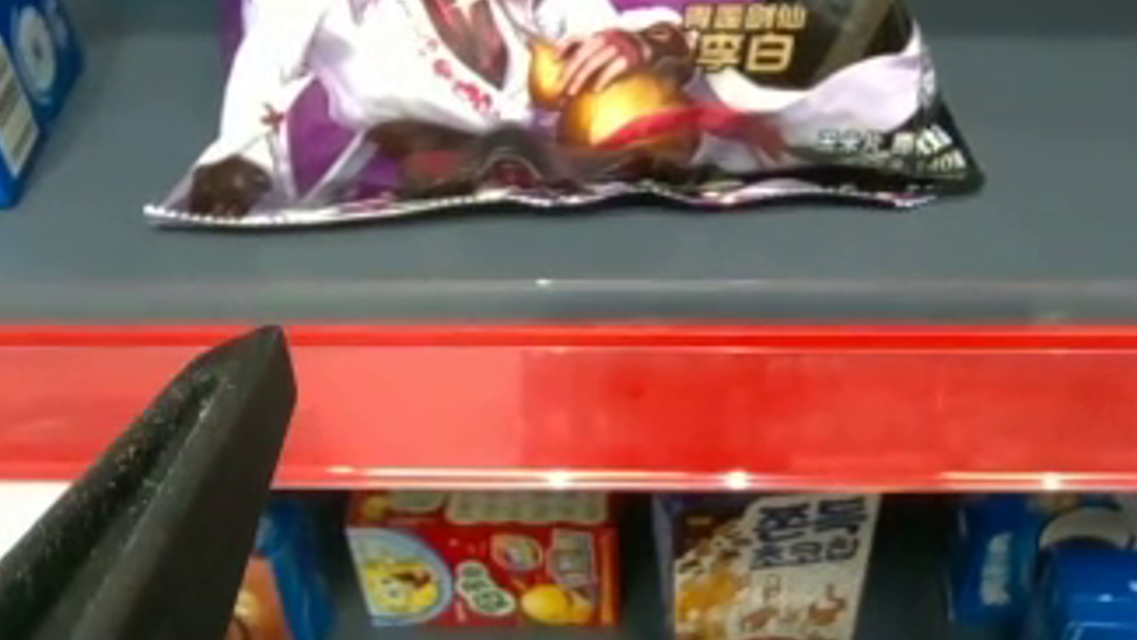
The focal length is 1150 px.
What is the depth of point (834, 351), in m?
0.26
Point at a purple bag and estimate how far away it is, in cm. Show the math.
Location: (561, 5)
Edge pixels: (239, 10), (907, 10)
Apparent size = 907 - 239 = 668 px
Real size: about 14.6 cm
Depth = focal length * real size / apparent size = 1150 * 14.6 / 668 = 25.1 cm
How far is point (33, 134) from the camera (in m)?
0.30
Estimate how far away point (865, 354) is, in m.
0.26
